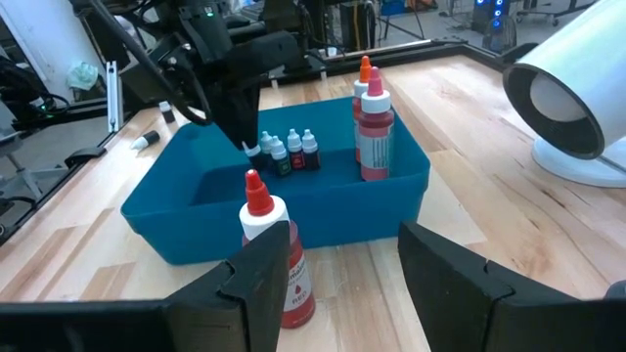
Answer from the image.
By how much, and which way, is the blue bin at (323, 199) off to the side of the gripper? Roughly is fine. 2 mm to the left.
By how much should the gripper move forward to bring its tips level with the blue bin at (323, 199)? Roughly is fine. 126 mm.
